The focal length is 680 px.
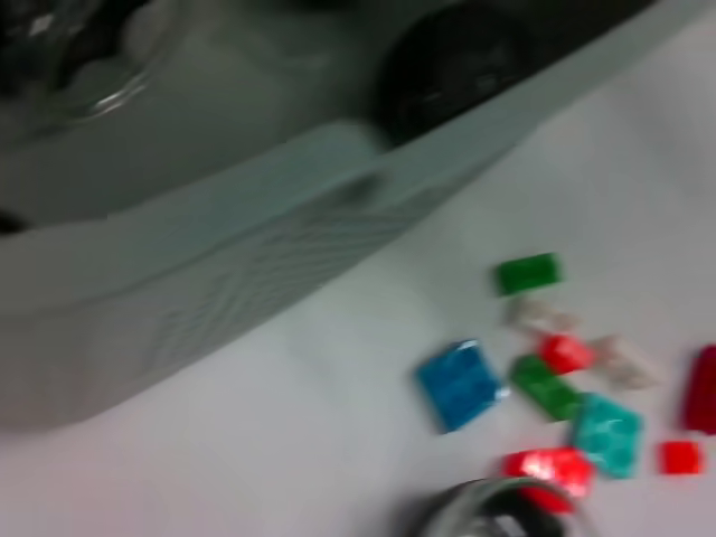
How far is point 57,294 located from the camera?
0.269ft

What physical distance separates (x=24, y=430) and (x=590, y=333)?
0.258 metres

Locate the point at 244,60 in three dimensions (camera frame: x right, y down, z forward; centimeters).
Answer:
(-5.0, -9.9, 32.1)

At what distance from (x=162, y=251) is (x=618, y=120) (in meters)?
0.374

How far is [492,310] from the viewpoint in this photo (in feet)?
1.080

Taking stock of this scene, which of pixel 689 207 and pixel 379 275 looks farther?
pixel 689 207

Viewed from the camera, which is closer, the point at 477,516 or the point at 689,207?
the point at 477,516

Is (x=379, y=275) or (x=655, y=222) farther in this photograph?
(x=655, y=222)

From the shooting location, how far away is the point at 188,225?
0.288 feet

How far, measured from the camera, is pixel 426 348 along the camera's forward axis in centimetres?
31.0

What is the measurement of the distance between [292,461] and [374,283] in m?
0.087

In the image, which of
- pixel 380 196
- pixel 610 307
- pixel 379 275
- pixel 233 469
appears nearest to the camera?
pixel 380 196

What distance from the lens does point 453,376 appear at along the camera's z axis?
11.79 inches

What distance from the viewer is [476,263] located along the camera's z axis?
335 millimetres

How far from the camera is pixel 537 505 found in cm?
27.1

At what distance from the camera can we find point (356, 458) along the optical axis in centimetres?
28.2

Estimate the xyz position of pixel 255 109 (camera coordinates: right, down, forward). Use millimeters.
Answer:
(-44, -76, 315)

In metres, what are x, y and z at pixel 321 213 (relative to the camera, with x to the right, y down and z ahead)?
(-0.007, -0.013, 0.153)

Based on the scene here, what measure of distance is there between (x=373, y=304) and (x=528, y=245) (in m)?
0.096

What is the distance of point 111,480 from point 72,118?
0.145 m

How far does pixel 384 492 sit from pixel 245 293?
13.0cm

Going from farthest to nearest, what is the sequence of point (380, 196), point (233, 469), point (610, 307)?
point (610, 307)
point (233, 469)
point (380, 196)

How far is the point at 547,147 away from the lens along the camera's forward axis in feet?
1.232
